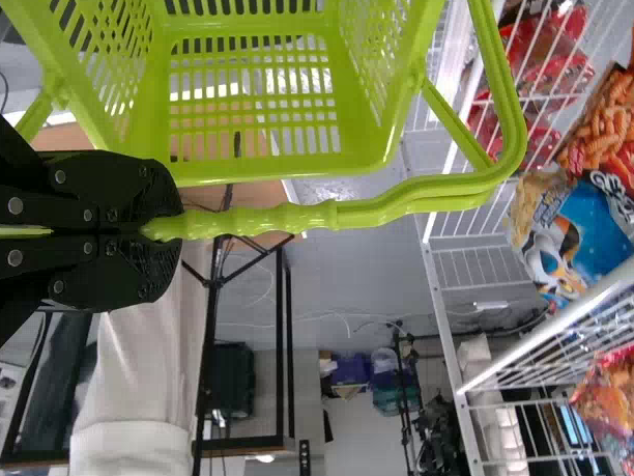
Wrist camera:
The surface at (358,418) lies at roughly 413.6 centimetres from the camera.
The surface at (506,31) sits 55.6 centimetres from the camera.
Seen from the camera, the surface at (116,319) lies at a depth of 115.6 centimetres.
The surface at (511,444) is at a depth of 257.5 centimetres.
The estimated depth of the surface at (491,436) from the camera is 265.3 centimetres.
